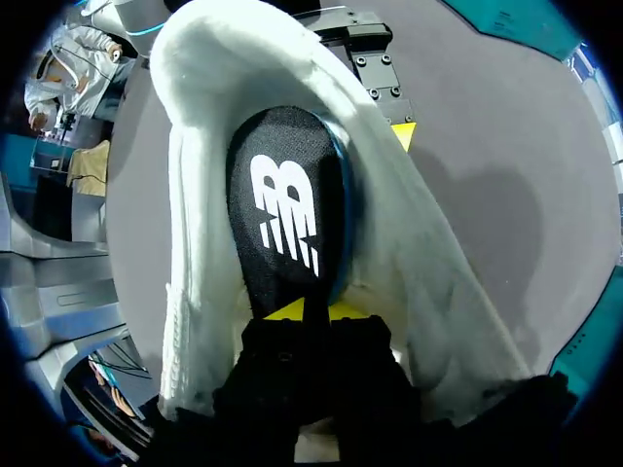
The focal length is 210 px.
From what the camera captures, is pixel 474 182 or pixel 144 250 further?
pixel 144 250

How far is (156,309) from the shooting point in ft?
0.583

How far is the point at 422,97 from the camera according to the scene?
121 mm

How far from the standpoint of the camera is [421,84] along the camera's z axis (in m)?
0.121

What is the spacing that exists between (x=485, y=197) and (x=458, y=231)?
3.5cm

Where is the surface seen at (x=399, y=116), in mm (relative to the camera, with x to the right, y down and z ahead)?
(40, -52, 83)

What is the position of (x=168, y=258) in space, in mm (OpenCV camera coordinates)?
(-150, 34, 170)

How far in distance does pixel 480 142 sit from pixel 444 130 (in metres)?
0.033

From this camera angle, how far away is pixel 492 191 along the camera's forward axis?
0.109 m

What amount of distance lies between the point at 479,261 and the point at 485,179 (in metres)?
0.059

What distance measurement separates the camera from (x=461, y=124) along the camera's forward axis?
114 millimetres

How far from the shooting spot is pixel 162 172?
17.5 centimetres

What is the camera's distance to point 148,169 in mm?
183

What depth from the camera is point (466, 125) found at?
113 millimetres

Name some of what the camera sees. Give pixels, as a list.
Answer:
- black insole (287, 215)

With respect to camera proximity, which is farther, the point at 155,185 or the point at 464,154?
the point at 155,185

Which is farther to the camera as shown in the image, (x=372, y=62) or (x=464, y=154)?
(x=464, y=154)
